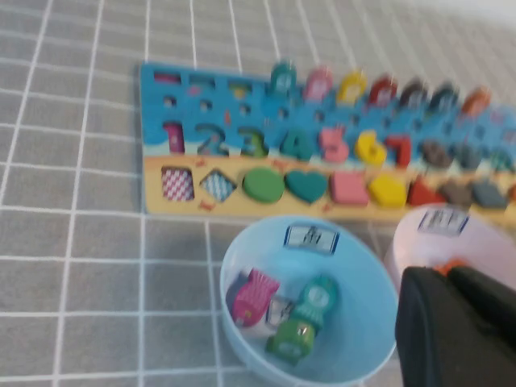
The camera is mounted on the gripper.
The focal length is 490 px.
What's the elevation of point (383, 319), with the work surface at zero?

Its height is 4.1 centimetres.

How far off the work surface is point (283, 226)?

Its height is 4.0 centimetres.

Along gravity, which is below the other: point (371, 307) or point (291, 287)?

It's point (291, 287).

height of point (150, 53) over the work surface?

Its height is 0.0 centimetres.

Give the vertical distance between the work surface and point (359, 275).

It's 3.3 centimetres up.

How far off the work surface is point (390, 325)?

It's 4.5 centimetres up.

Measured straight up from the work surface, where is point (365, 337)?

It's 2.8 centimetres up.

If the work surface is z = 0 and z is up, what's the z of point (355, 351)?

Its height is 2.3 centimetres.

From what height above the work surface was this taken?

The camera is at 30.1 centimetres.

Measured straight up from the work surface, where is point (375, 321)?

Its height is 3.5 centimetres.

